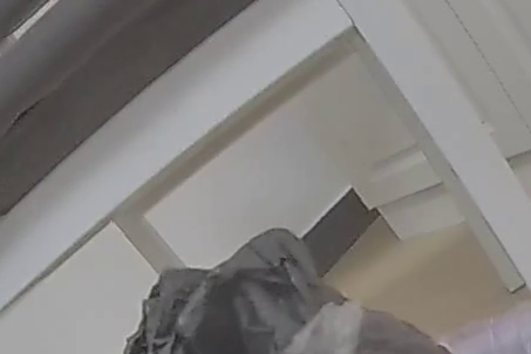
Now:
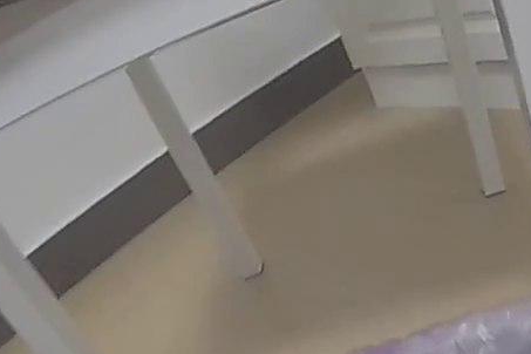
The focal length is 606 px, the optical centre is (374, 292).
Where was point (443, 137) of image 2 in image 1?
[462, 251]
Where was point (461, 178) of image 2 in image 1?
[486, 283]
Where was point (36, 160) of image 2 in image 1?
out of view
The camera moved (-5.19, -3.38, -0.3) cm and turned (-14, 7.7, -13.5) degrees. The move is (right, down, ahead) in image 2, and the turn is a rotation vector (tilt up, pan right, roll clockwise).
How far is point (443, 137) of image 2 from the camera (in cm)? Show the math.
Match in image 1: (462, 251)
Lens distortion: small
With the camera's turn undone = (462, 251) rotated by (14, -7.7, 13.5) degrees = (408, 112)
Parallax in x = 408 - 443 = -35 px
Pixels from centre = 408 - 374 = 34 px
Depth = (focal length * move right - pixels from centre * move ahead) / parallax = (606 * (-5.19) - 34 * (-0.3)) / (-35) = (-3145.14 - (-10.2)) / (-35) = -3134.94 / (-35) = 89.6 cm
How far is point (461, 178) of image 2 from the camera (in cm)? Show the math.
Match in image 1: (486, 283)
Lens distortion: small
With the camera's turn undone = (486, 283) rotated by (14, -7.7, 13.5) degrees = (422, 151)
Parallax in x = 422 - 461 = -39 px
Pixels from centre = 422 - 374 = 48 px
Depth = (focal length * move right - pixels from centre * move ahead) / parallax = (606 * (-5.19) - 48 * (-0.3)) / (-39) = (-3145.14 - (-14.4)) / (-39) = -3130.74 / (-39) = 80.3 cm
